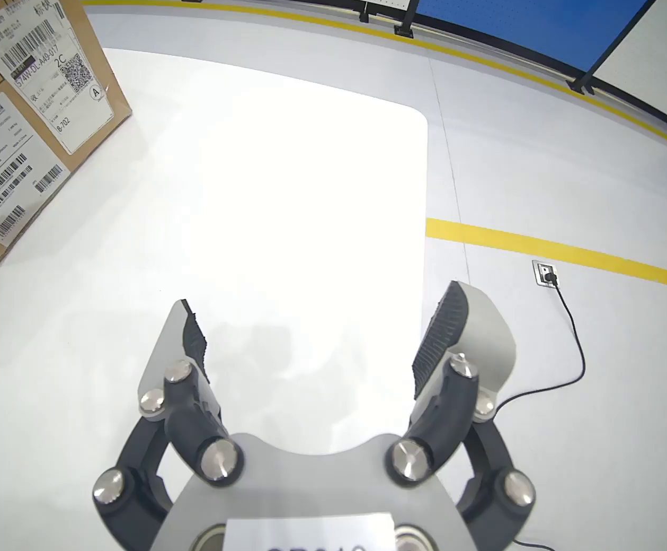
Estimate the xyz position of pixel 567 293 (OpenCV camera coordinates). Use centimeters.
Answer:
(92.0, 7.4, 98.2)

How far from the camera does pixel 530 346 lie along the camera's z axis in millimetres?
880

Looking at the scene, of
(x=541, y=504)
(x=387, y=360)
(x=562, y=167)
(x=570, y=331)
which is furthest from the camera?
(x=562, y=167)

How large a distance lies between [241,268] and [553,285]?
1.233 meters

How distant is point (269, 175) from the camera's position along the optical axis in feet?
0.875

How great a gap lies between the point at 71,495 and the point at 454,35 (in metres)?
2.691

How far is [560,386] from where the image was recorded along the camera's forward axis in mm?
811

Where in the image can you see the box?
(50, 110)

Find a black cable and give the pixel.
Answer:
(576, 340)

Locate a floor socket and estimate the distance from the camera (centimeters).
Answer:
[544, 269], 102.7 centimeters

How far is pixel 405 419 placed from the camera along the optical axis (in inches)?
7.89

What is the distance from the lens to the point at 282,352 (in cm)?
20.6

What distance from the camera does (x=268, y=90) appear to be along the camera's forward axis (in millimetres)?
318

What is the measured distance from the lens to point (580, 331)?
36.08 inches

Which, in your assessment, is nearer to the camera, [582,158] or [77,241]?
[77,241]

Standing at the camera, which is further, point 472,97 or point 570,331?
point 472,97

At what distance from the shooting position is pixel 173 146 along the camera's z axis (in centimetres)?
26.7

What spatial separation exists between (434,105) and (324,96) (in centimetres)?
138.8

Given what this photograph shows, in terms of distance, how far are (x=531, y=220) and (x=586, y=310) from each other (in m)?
0.432

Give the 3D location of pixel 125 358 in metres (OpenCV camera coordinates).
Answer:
(-0.162, 0.065, 0.190)
